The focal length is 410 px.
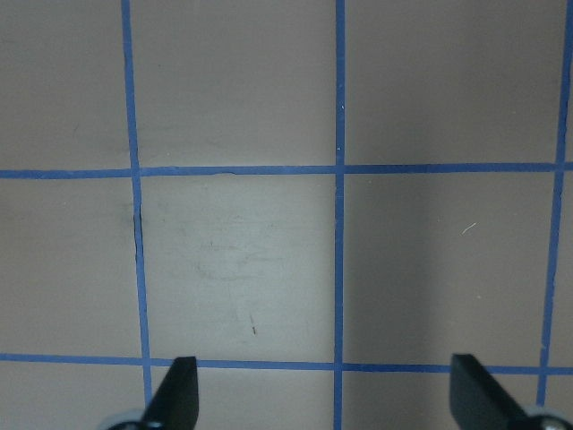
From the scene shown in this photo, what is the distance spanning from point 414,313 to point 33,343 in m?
0.481

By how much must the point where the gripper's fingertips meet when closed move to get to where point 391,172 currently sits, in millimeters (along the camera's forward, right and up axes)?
(308, 103, 106)

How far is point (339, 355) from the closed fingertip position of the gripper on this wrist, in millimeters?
362

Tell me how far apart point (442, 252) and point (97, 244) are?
41.2 centimetres

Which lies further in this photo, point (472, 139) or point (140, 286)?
point (140, 286)

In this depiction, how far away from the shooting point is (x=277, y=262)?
0.492m

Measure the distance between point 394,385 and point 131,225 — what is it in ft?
1.222

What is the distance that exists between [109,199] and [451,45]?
1.399 feet

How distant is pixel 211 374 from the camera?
517mm

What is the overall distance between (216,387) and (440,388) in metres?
0.275

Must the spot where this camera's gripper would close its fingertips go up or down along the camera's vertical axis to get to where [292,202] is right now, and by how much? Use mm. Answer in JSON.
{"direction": "up", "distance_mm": 72}

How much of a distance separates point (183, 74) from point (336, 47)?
0.570 feet

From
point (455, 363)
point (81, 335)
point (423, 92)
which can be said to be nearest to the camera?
point (455, 363)

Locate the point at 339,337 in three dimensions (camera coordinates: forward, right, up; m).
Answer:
(0.499, 0.059, -0.148)

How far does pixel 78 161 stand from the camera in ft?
1.618

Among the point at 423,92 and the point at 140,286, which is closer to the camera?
the point at 423,92

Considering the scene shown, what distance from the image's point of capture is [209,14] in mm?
459

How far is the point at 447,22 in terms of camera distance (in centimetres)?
44.3

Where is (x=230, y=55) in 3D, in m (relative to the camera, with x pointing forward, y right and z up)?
(0.464, -0.067, 0.178)

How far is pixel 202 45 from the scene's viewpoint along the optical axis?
464 mm

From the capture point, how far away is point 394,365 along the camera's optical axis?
499 millimetres

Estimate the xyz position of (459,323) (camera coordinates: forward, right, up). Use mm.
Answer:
(486, 198, -129)

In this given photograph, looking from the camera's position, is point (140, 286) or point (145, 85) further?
point (140, 286)

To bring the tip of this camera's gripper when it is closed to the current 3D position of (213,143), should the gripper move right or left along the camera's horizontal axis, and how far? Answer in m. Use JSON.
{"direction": "left", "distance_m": 0.101}

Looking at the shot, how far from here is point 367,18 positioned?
1.469 ft

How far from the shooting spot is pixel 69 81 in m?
0.481

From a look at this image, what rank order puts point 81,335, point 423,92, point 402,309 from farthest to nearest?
point 81,335
point 402,309
point 423,92
